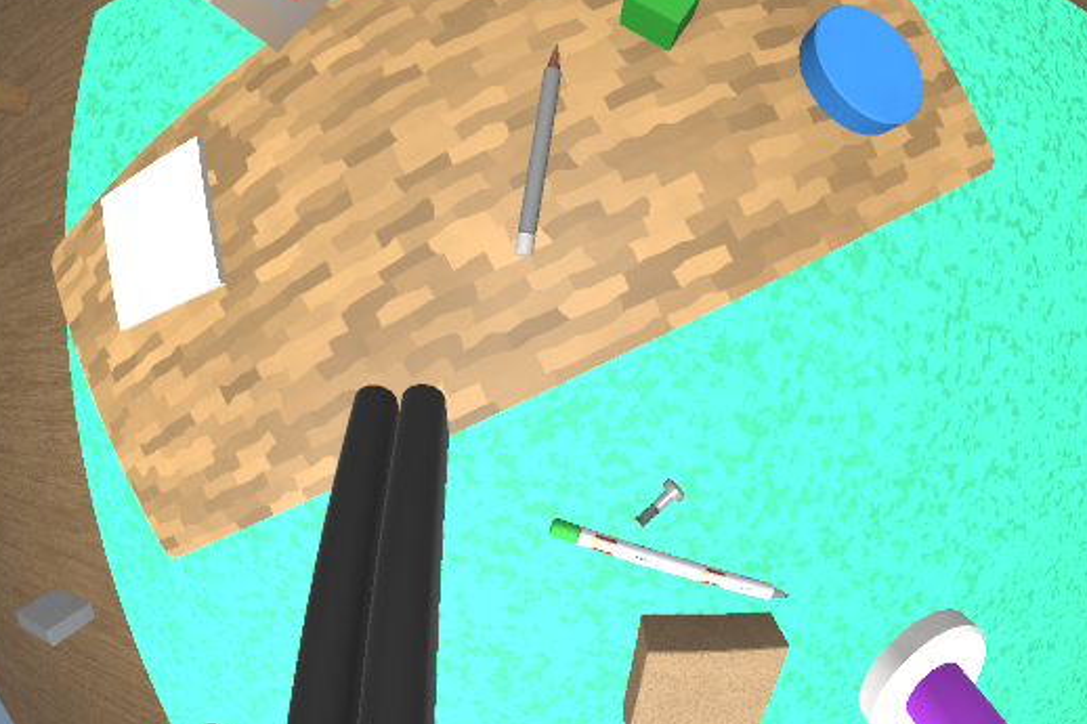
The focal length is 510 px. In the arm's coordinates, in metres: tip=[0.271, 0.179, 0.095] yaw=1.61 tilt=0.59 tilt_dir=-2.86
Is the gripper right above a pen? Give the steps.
Pen: pixel (538, 156)
Where the gripper would land: (474, 368)
Gap right in the image ≈ 0.029 m
Gap up in the image ≈ 0.088 m
Image right, in the arm's axes = (cos(yaw), sin(yaw)) = (cos(1.61), sin(1.61)) = (-0.039, 0.999)
Image up, in the arm's axes = (-sin(yaw), cos(yaw)) = (-0.999, -0.039)
Move = gap right × image right + gap up × image up = 0.029 × (-0.039, 0.999) + 0.088 × (-0.999, -0.039) = (-0.089, 0.026) m
Goal = tip + move = (0.271, 0.179) + (-0.089, 0.026) = (0.182, 0.205) m
Distance to move = √((-0.089)² + 0.026²) = 0.093 m
Lined up (within 0.02 m)? 0.093 ≥ 0.02, so no
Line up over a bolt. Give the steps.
Bolt: pixel (662, 502)
Where the gripper would land: (474, 368)
Gap right in the image ≈ 0.081 m
Gap up in the image ≈ -0.056 m
Image right, in the arm's axes = (cos(yaw), sin(yaw)) = (cos(1.61), sin(1.61)) = (-0.039, 0.999)
Image up, in the arm's axes = (-sin(yaw), cos(yaw)) = (-0.999, -0.039)
Move = gap right × image right + gap up × image up = 0.081 × (-0.039, 0.999) + (-0.056) × (-0.999, -0.039) = (0.053, 0.083) m
Goal = tip + move = (0.271, 0.179) + (0.053, 0.083) = (0.324, 0.262) m
Distance to move = √(0.053² + 0.083²) = 0.098 m
Lined up to begin with (within 0.02 m)? 0.098 ≥ 0.02, so no
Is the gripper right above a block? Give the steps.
Block: pixel (659, 5)
Where the gripper would land: (474, 368)
Gap right in the image ≈ 0.082 m
Gap up in the image ≈ 0.150 m
Image right, in the arm's axes = (cos(yaw), sin(yaw)) = (cos(1.61), sin(1.61)) = (-0.039, 0.999)
Image up, in the arm's axes = (-sin(yaw), cos(yaw)) = (-0.999, -0.039)
Move = gap right × image right + gap up × image up = 0.082 × (-0.039, 0.999) + 0.150 × (-0.999, -0.039) = (-0.153, 0.076) m
Goal = tip + move = (0.271, 0.179) + (-0.153, 0.076) = (0.118, 0.255) m
Distance to move = √((-0.153)² + 0.076²) = 0.171 m
Lined up (within 0.02 m)? 0.171 ≥ 0.02, so no
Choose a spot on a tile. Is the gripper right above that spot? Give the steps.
Tile: pixel (162, 236)
Where the gripper would land: (474, 368)
Gap right in the image ≈ -0.167 m
Gap up in the image ≈ 0.074 m
Image right, in the arm's axes = (cos(yaw), sin(yaw)) = (cos(1.61), sin(1.61)) = (-0.039, 0.999)
Image up, in the arm's axes = (-sin(yaw), cos(yaw)) = (-0.999, -0.039)
Move = gap right × image right + gap up × image up = -0.167 × (-0.039, 0.999) + 0.074 × (-0.999, -0.039) = (-0.067, -0.170) m
Goal = tip + move = (0.271, 0.179) + (-0.067, -0.170) = (0.204, 0.009) m
Distance to move = √((-0.067)² + (-0.170)²) = 0.183 m
Lined up (within 0.02 m)? 0.183 ≥ 0.02, so no
